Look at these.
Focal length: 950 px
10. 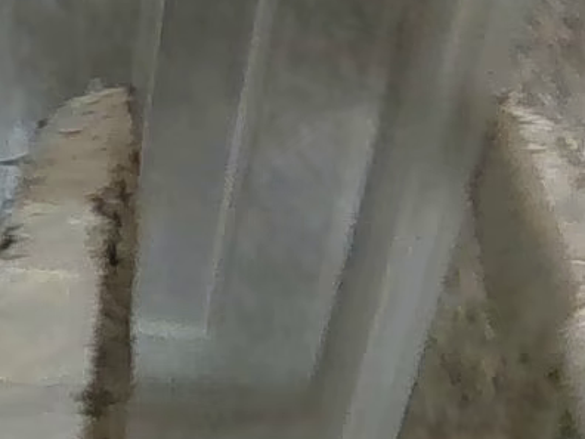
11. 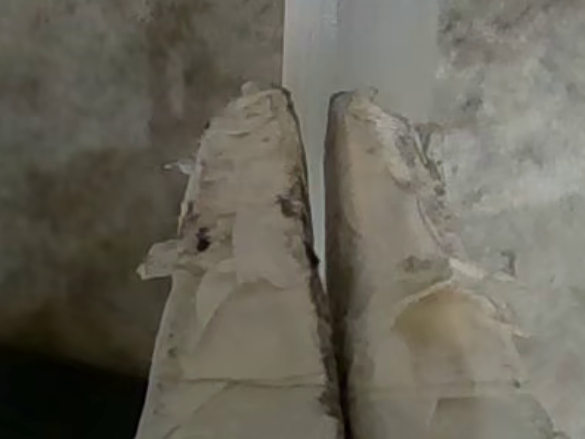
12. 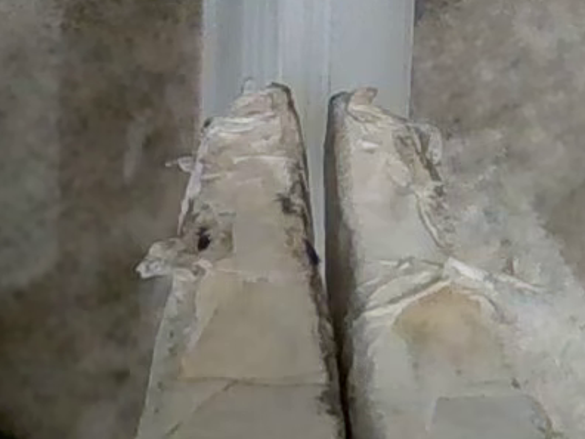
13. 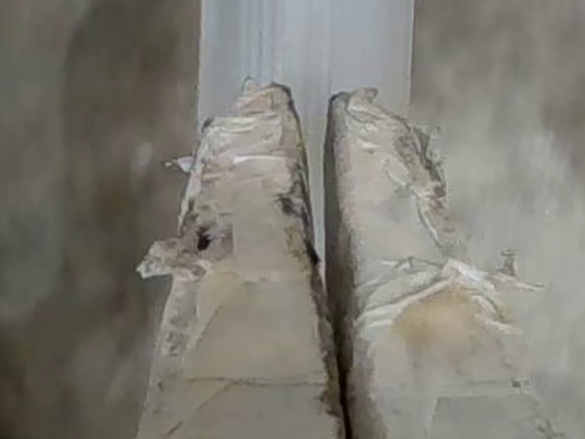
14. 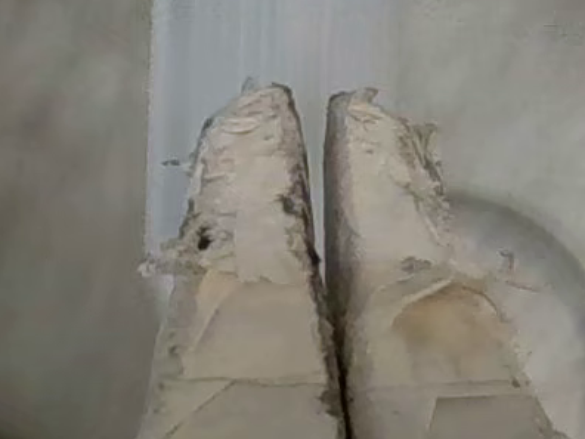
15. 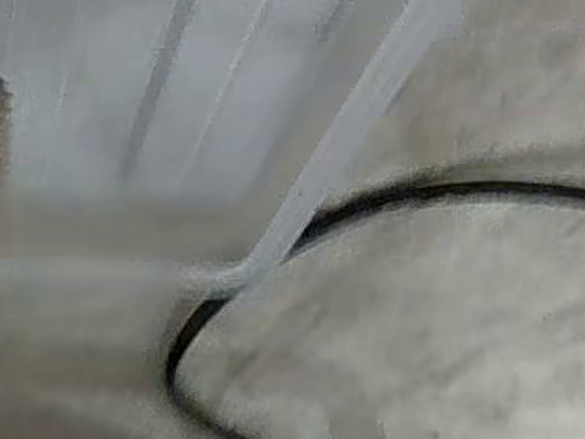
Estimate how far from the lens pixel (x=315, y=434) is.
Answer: 43.1 centimeters
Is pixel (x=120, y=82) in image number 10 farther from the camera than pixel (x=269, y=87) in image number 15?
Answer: no
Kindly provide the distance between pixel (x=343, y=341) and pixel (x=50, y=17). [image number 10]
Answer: 6.8 centimeters
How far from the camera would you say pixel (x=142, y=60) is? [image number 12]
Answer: 47.1 centimeters
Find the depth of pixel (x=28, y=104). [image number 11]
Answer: 48.6 centimeters
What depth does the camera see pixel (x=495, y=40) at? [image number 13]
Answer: 47.1 centimeters
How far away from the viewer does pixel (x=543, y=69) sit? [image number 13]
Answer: 47.5 centimeters
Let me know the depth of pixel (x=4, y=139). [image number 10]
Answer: 13.9 centimeters
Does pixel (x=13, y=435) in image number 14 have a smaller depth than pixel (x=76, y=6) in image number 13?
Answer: no
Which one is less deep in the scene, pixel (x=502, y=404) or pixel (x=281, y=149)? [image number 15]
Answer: pixel (x=281, y=149)
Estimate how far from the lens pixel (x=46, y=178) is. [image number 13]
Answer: 49.0 centimeters
